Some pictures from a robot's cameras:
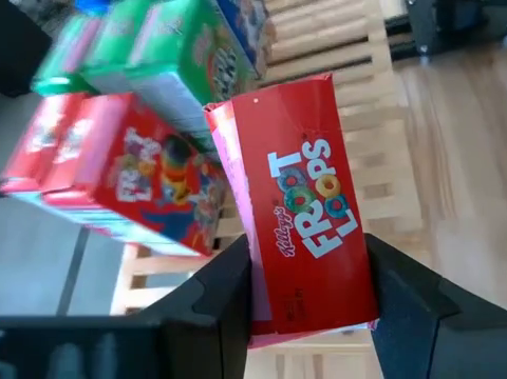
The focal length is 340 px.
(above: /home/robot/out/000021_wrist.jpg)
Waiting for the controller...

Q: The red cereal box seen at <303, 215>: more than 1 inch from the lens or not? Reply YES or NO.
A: YES
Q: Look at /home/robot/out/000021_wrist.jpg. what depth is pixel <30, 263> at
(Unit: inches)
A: around 79.9 inches
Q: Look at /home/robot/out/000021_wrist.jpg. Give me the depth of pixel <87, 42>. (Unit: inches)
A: around 10.5 inches
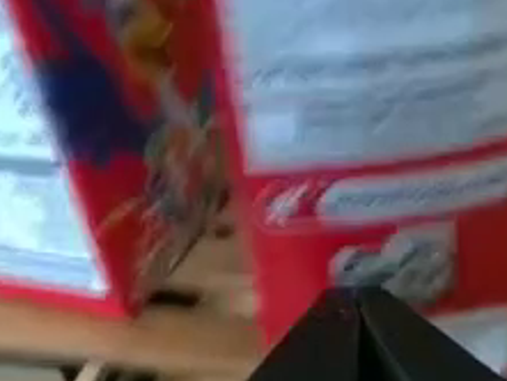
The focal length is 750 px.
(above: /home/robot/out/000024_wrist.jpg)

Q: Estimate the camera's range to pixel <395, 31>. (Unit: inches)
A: around 3.7 inches
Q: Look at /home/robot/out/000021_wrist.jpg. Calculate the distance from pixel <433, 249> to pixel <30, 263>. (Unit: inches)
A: around 88.4 inches
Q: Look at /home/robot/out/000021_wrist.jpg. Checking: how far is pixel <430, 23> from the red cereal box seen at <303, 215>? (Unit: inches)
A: around 20.5 inches
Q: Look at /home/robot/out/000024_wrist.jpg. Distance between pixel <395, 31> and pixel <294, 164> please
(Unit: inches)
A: around 0.9 inches
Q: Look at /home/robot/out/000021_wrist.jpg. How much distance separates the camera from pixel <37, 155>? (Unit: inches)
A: around 8.6 inches
